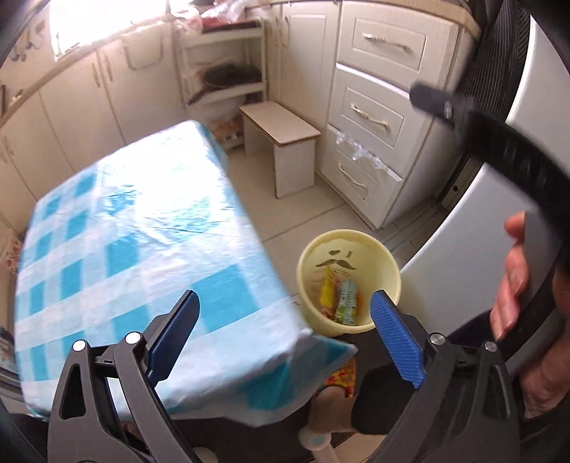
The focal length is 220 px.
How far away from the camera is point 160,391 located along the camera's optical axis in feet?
0.449

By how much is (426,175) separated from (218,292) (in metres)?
0.690

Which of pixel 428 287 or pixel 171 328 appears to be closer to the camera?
pixel 171 328

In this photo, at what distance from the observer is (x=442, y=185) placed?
84.0cm

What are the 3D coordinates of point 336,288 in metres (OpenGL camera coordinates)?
(0.141, -0.151, -0.561)

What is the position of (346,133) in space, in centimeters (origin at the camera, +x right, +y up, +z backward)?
(19.7, 31.0, -62.5)

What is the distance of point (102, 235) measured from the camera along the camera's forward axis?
0.242 m

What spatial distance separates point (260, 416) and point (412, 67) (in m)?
0.644

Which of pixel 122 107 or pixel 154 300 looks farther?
pixel 122 107

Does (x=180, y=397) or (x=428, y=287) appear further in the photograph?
(x=428, y=287)

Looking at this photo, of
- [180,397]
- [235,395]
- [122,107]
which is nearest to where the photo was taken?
[180,397]

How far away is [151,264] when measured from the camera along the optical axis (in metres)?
0.221

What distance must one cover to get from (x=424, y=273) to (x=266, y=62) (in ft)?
3.328

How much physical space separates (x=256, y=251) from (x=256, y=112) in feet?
2.518

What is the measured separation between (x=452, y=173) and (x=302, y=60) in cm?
80.7

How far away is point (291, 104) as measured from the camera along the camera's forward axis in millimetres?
806

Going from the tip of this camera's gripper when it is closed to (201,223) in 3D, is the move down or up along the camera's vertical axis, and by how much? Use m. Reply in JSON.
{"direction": "up", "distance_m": 0.044}

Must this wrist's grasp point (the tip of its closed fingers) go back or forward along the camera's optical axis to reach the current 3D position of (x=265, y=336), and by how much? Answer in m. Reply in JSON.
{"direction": "forward", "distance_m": 0.044}

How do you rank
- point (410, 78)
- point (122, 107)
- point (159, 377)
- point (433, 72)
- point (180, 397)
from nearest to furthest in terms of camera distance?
point (159, 377) < point (180, 397) < point (433, 72) < point (410, 78) < point (122, 107)

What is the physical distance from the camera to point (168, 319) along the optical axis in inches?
3.28

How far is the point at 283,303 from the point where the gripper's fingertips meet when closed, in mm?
72

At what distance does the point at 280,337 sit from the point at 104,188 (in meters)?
0.391

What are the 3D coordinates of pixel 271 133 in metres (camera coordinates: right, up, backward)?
(-0.042, 0.333, -0.696)

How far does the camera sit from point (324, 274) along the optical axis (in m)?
0.576

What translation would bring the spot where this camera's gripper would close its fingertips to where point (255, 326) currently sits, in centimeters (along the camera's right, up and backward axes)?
(-2.5, -4.9, -5.1)

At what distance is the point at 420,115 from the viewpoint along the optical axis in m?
0.373

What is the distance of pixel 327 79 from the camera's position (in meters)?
0.568
